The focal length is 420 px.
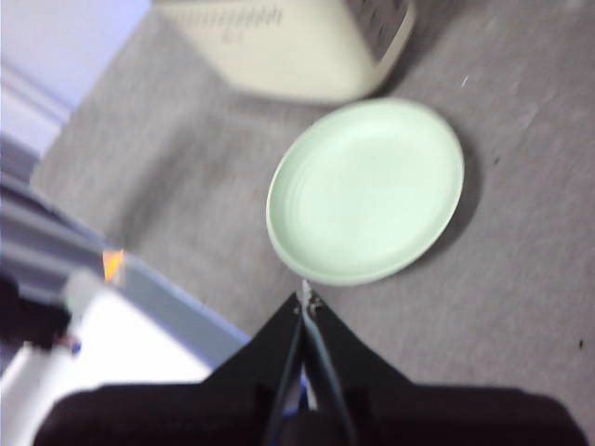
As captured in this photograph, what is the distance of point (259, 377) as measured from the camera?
8.1 cm

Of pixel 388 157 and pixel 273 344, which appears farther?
pixel 388 157

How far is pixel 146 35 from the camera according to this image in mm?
798

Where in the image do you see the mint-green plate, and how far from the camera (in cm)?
[368,190], 42.2 cm

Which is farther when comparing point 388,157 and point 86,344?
point 86,344

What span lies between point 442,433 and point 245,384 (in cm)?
3.7

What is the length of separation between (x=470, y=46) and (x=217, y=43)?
0.888ft

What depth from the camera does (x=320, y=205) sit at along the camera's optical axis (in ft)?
1.449

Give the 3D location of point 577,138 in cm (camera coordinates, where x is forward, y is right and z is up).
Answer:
(34.5, 22.4, 6.8)

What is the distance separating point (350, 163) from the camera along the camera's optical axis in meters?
0.446

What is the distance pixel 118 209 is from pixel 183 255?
0.555ft

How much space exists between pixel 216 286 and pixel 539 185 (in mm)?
331

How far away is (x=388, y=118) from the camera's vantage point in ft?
1.409

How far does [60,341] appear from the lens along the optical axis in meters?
0.545

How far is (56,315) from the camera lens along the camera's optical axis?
1.780ft

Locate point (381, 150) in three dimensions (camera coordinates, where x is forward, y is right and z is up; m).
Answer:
(0.432, 0.079, 0.073)

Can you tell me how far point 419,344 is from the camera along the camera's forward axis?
34.2 centimetres

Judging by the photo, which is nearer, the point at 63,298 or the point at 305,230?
the point at 305,230
